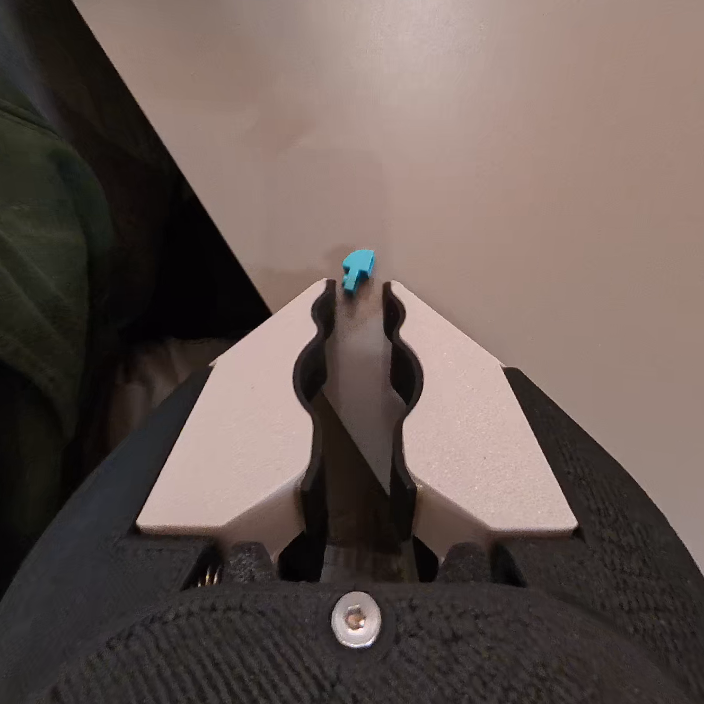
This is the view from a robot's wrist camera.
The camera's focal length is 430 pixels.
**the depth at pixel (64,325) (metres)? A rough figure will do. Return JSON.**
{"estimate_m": 0.19}

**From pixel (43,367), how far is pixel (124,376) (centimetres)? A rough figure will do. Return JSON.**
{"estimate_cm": 11}

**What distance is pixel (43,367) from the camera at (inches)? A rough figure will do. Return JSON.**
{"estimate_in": 6}

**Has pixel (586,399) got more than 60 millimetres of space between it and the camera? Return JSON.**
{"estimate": true}

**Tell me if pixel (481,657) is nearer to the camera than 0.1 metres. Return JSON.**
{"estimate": true}

